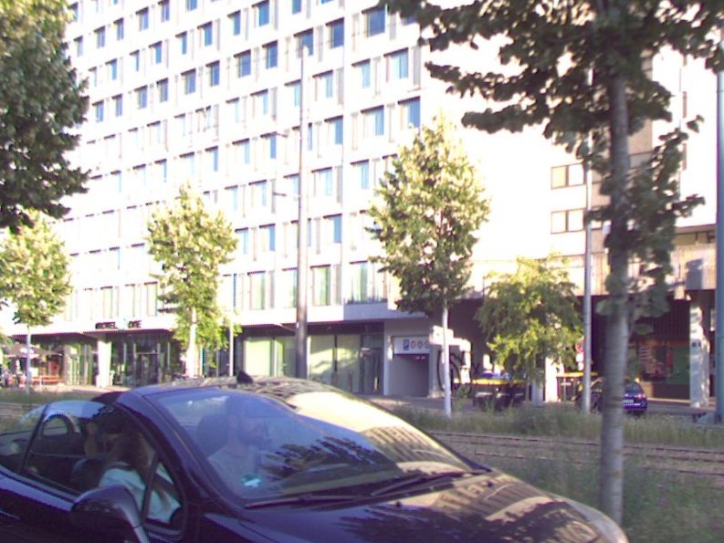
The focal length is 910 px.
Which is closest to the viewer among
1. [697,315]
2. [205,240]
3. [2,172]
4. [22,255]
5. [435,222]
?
[2,172]

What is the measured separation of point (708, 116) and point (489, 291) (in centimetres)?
2991

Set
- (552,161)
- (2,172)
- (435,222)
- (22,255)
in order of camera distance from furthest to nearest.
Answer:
(552,161) → (22,255) → (435,222) → (2,172)

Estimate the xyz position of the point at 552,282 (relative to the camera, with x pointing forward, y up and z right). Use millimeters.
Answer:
(36264, -446, 7699)

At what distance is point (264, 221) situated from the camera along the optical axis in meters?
57.6

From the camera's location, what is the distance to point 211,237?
92.4 ft

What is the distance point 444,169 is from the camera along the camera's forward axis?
2101 cm

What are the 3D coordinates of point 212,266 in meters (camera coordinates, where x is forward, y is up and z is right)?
(27.76, 0.13, -4.48)

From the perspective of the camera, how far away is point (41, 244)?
34.8 meters

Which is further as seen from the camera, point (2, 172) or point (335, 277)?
point (335, 277)

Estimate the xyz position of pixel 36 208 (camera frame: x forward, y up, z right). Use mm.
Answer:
(13236, 848, -4605)

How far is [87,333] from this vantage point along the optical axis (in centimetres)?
7071

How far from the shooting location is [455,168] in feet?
69.0

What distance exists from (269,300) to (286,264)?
2609 mm

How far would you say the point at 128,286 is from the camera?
2656 inches

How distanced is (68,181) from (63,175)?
0.10 meters

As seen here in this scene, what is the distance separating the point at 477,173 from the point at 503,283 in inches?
650

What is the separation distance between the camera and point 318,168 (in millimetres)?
54645

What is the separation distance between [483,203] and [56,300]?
20482mm

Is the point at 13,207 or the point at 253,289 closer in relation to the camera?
the point at 13,207

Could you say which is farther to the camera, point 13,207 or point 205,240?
point 205,240

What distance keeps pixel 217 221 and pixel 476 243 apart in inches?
402

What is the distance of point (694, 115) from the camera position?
592 cm
